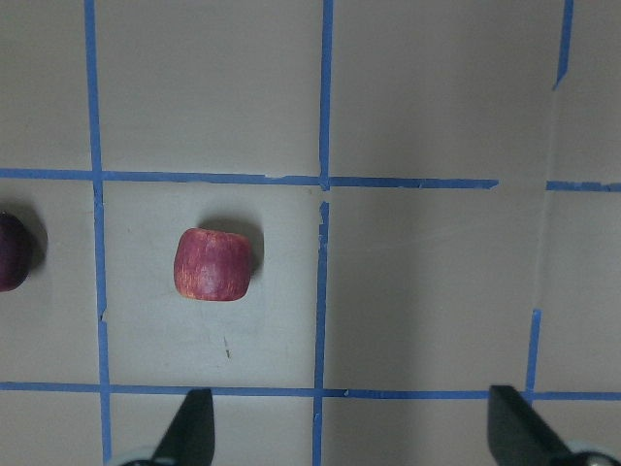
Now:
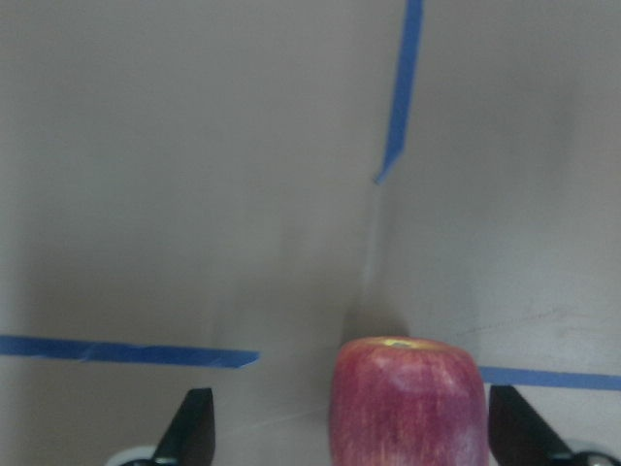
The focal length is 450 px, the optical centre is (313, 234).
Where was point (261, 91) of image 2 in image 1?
[448, 40]
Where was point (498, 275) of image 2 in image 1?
[602, 128]
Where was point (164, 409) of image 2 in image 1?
[410, 226]
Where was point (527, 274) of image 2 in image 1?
out of view
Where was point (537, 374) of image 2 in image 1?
out of view
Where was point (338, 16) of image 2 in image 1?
out of view
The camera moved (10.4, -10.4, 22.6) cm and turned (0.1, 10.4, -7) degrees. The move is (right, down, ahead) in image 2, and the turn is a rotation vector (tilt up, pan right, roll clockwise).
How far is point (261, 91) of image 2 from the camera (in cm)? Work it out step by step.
In image 1: (448, 40)
Lens distortion: small
Corrected for the turn = (448, 40) rotated by (-0.1, -10.4, 7) degrees = (384, 61)
Disparity in x = 384 - 261 = 123 px
Pixels from centre = 384 - 313 = 71 px
Depth = (focal length * move right - pixels from centre * move ahead) / disparity = (450 * 10.4 - 71 * 22.6) / 123 = (4680 - 1604.6) / 123 = 3075.4 / 123 = 25.0 cm
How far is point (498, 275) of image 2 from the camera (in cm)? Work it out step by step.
In image 1: (602, 128)
Lens distortion: small
Corrected for the turn = (602, 128) rotated by (-0.1, -10.4, 7) degrees = (507, 167)
Disparity in y = 167 - 275 = -108 px
Pixels from centre = 167 - 234 = -67 px
Depth = (focal length * move down - pixels from centre * move ahead) / disparity = (450 * (-10.4) - (-67) * 22.6) / (-108) = (-4680 - (-1514.2)) / (-108) = -3165.8 / (-108) = 29.3 cm
